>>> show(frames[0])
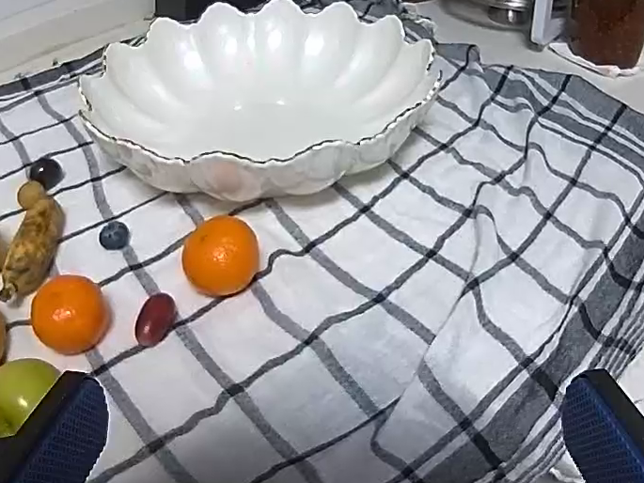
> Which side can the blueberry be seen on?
left
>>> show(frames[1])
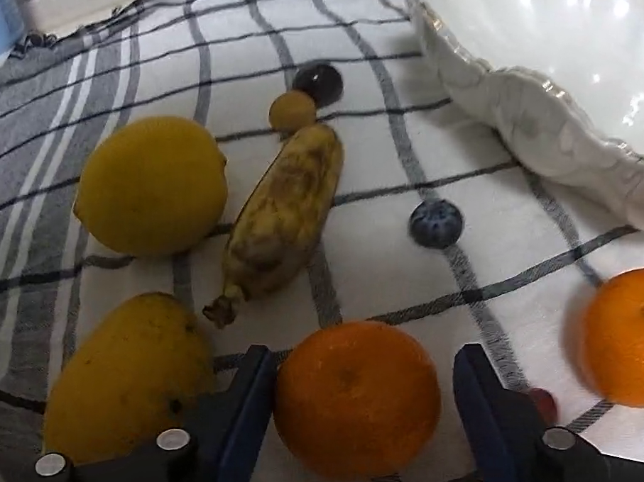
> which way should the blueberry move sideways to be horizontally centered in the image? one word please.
left
